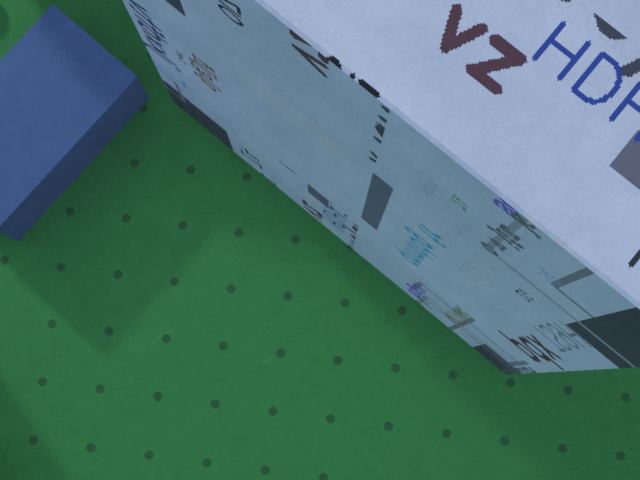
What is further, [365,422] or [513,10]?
[365,422]

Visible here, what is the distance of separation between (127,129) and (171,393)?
0.340ft

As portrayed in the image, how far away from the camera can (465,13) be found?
8.03 inches

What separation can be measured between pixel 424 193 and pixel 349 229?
13.1 centimetres

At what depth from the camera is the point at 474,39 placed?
0.203 meters

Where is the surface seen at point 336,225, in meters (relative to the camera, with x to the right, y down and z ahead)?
(0.006, -0.005, 0.387)

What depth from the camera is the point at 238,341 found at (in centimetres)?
40.6

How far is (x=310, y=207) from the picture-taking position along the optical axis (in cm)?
39.5

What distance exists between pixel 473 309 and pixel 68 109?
165mm

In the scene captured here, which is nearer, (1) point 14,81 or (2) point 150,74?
(1) point 14,81

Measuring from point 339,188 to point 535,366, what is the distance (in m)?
0.086

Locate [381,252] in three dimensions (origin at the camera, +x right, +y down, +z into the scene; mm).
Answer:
(21, 4, 365)

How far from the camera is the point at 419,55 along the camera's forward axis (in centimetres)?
20.3

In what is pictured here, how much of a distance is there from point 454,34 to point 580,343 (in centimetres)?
9.4

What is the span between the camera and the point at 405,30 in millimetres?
203

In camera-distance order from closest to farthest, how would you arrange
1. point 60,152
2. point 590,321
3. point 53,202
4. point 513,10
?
point 513,10
point 590,321
point 60,152
point 53,202

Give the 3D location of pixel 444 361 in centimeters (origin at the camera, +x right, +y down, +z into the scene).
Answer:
(4.7, 4.6, 40.5)

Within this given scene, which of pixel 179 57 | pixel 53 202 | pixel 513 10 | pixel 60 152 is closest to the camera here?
pixel 513 10

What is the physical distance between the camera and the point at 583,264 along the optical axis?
19.8cm

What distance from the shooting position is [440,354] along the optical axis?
405 mm

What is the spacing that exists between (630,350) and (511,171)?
56mm

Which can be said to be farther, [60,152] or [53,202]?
[53,202]

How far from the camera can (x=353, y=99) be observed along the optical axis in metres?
0.216
